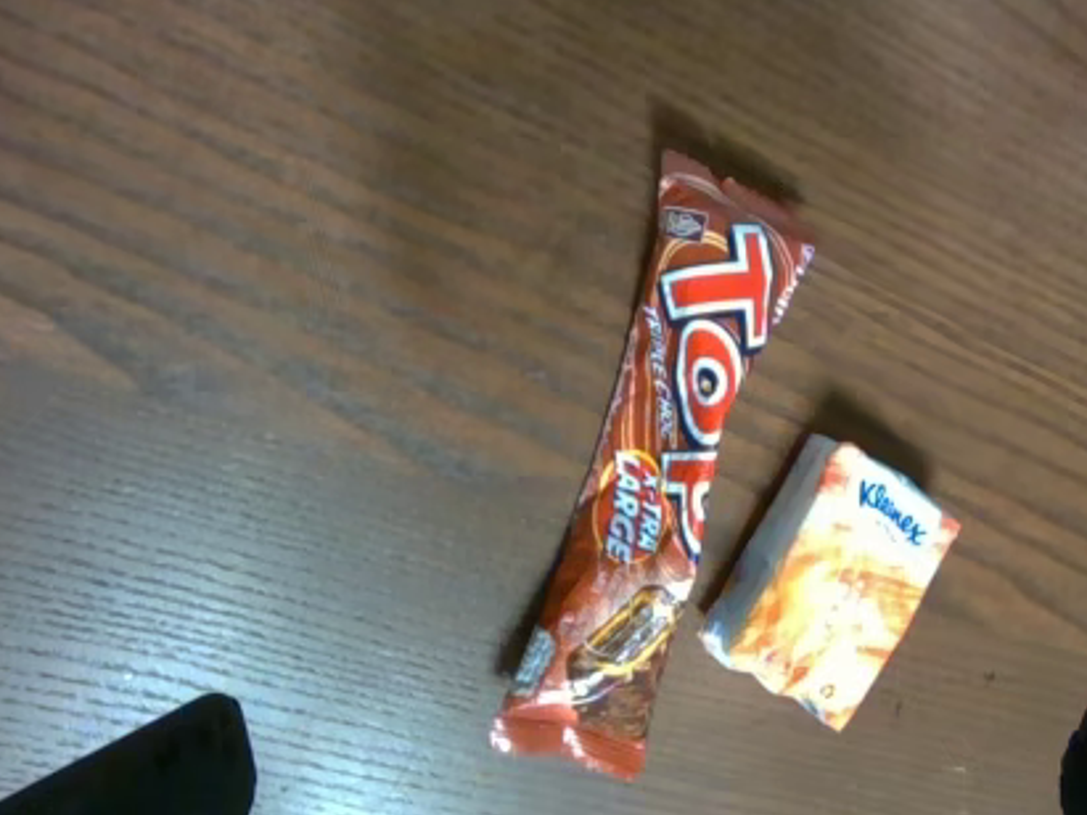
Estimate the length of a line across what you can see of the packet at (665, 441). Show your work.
True size ≈ 16.9 cm
Edges: (571, 757), (742, 187)
Apparent size = √((742 - 571)² + (757 - 187)²) = 595 px
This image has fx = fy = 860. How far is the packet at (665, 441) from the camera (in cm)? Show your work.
Depth = focal length × true size / apparent size = 860 × 16.9 / 595 = 24.4 cm
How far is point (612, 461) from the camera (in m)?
0.25
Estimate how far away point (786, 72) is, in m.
0.26
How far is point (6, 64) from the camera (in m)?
0.20
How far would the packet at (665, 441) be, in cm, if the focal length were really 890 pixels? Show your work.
Depth = focal length × true size / apparent size = 890 × 16.9 / 595 = 25.3 cm
